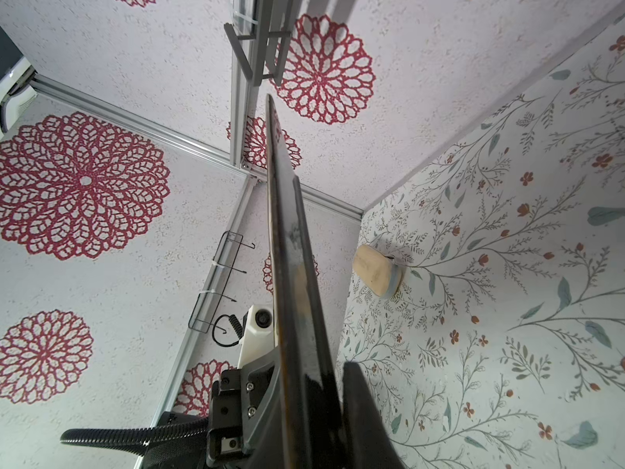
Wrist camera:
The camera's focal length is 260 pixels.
Camera distance of pixel 163,372 in mm? Number only.
=> 644
How far would I have to move to get from pixel 402,104 to pixel 67,289 in a straight line in mm? Number only.
=> 828
Please estimate how far pixel 617,292 lies from pixel 206,397. (in mm) Number only.
=> 751
I want to know how far pixel 93,171 is from the camera. (in mm) Number only.
=> 710
Who's farther from the camera here, pixel 121,416 or pixel 402,104?
=> pixel 121,416
Calculate the distance from pixel 93,171 to pixel 163,372. (in mm) Number only.
=> 512
Pixel 617,292: more than 500 mm from the lens or not?
=> No
